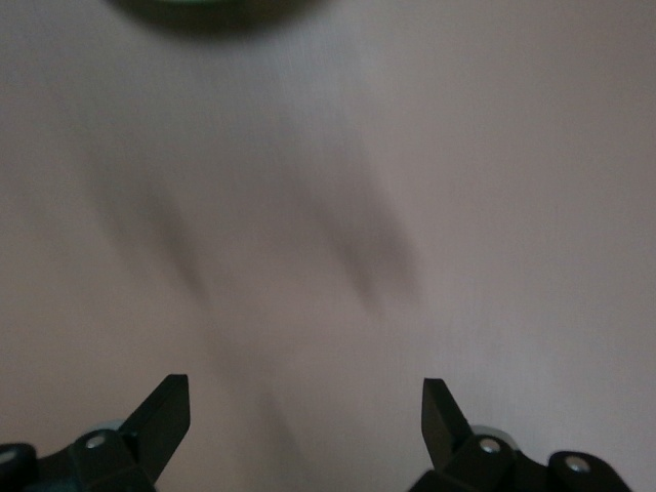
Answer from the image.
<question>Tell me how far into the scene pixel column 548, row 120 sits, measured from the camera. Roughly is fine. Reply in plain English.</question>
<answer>Roughly 0.20 m.</answer>
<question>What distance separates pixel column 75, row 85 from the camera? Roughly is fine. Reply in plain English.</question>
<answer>The depth is 0.22 m.</answer>
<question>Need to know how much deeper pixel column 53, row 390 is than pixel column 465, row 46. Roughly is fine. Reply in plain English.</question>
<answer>Pixel column 53, row 390 sits 0.04 m further back.</answer>
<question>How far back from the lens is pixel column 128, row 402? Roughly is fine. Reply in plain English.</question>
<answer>Roughly 0.23 m from the viewpoint.</answer>
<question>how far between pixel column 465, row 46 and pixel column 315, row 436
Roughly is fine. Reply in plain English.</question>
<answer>approx 0.22 m</answer>
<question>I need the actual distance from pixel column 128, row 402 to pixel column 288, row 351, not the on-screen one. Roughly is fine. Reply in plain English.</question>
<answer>0.10 m</answer>
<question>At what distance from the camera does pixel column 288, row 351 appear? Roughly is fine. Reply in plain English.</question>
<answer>0.22 m, roughly.</answer>
